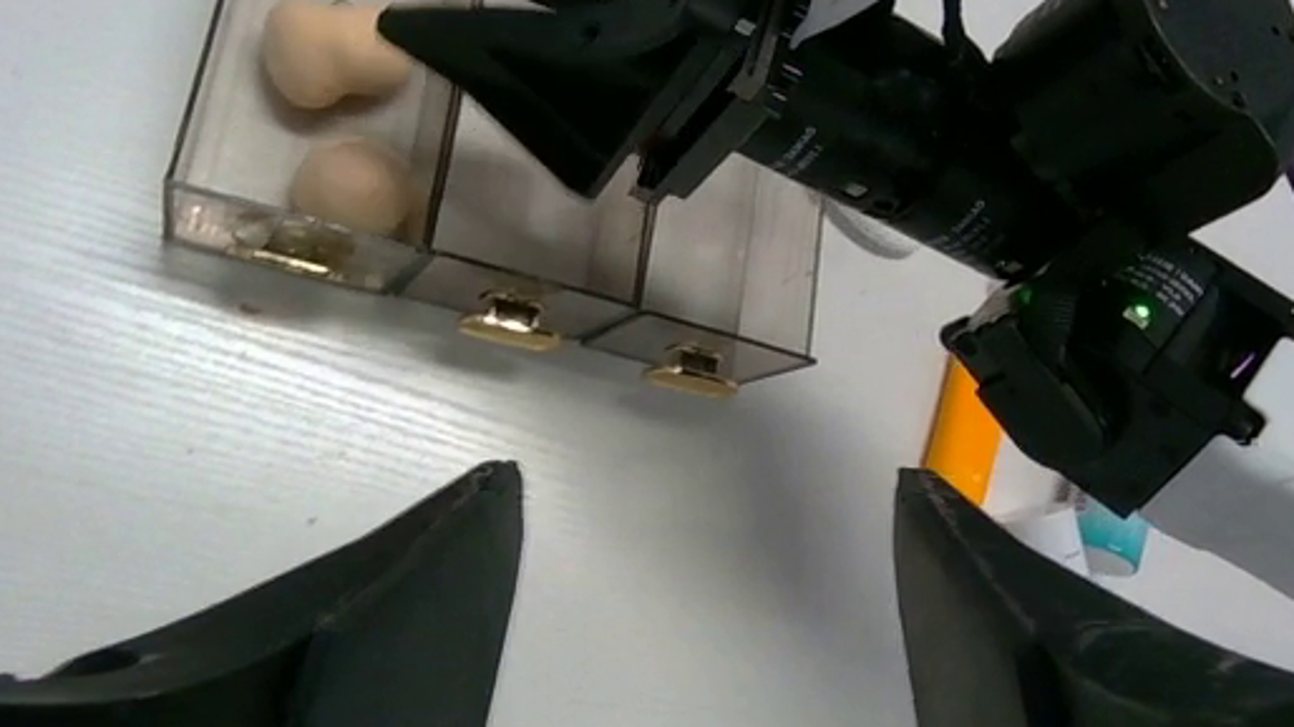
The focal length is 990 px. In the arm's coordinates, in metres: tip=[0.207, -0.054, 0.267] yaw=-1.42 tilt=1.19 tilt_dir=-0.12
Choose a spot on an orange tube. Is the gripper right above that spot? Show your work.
Orange tube: pixel (962, 449)
Spot straight below the gripper: (348, 554)
Error right in the picture ≈ 0.287 m
Error up in the picture ≈ 0.060 m
Picture right, in the arm's axes = (cos(yaw), sin(yaw)) = (cos(-1.42), sin(-1.42)) = (0.150, -0.989)
Picture up, in the arm's axes = (-sin(yaw), cos(yaw)) = (0.989, 0.150)
Move = error right × picture right + error up × picture up = 0.287 × (0.150, -0.989) + 0.060 × (0.989, 0.150) = (0.102, -0.275) m
Target = tip + move = (0.207, -0.054) + (0.102, -0.275) = (0.309, -0.329) m
Distance to move = √(0.102² + (-0.275)²) = 0.293 m
Lined up (within 0.02 m)? 0.293 ≥ 0.02, so no
